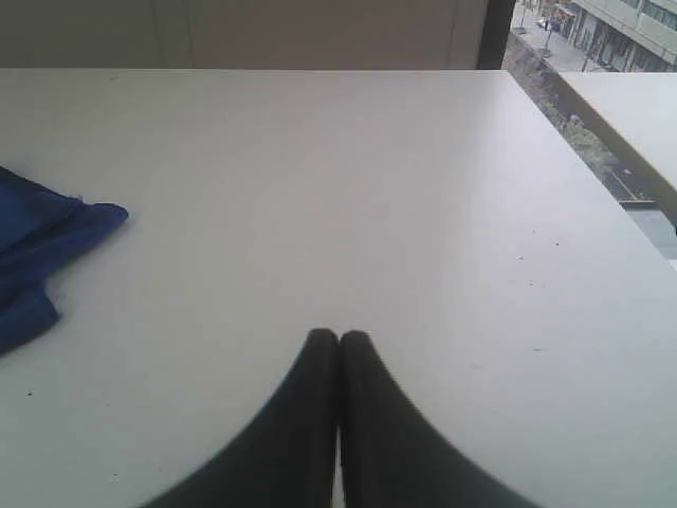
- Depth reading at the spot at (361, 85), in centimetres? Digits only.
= 65.8
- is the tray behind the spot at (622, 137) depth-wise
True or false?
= Not in this picture.
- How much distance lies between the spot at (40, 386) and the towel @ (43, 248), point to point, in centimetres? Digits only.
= 11.4
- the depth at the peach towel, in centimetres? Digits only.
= Peach towel not visible.
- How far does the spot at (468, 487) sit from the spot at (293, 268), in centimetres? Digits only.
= 31.3
